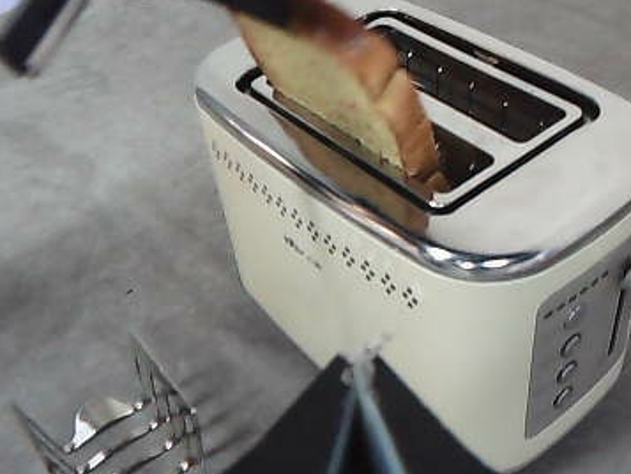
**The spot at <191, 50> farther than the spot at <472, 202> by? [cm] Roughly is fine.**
about 47 cm

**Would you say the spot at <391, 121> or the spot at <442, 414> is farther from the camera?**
the spot at <442, 414>

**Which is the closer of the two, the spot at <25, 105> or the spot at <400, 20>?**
the spot at <400, 20>

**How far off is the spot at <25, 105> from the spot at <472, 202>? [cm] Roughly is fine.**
about 56 cm

